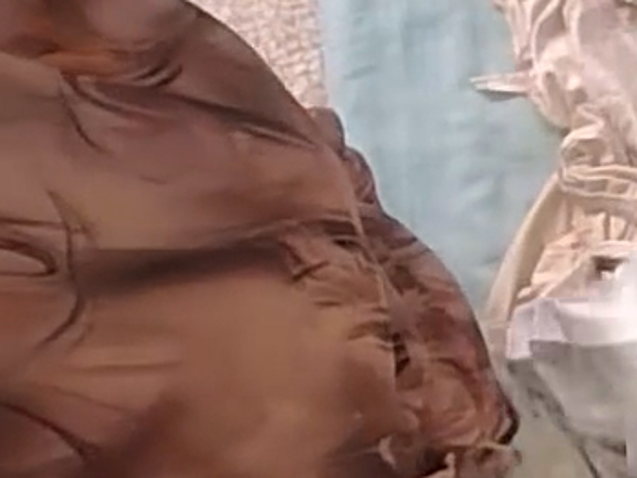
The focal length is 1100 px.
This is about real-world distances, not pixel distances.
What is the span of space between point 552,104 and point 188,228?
61.4cm

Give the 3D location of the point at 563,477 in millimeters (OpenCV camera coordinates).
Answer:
(172, 167, 775)

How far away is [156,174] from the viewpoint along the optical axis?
0.937 ft

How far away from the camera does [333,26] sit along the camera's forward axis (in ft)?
3.06

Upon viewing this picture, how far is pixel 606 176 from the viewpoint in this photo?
0.81 metres

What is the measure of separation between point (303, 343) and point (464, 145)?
2.001 ft

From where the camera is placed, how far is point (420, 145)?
0.91 meters

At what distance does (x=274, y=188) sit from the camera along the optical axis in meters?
0.32

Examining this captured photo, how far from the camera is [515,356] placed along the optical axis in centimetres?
74.0

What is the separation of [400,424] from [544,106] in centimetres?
57.1

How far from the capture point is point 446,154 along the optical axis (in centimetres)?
89.8

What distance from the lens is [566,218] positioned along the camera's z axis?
852 millimetres

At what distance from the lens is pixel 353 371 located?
0.32 metres

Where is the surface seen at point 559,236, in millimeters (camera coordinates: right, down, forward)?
(189, -1, 853)

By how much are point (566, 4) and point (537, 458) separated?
358mm

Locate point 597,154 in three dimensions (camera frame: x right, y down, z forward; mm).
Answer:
(211, -63, 812)

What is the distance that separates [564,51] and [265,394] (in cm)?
63.3
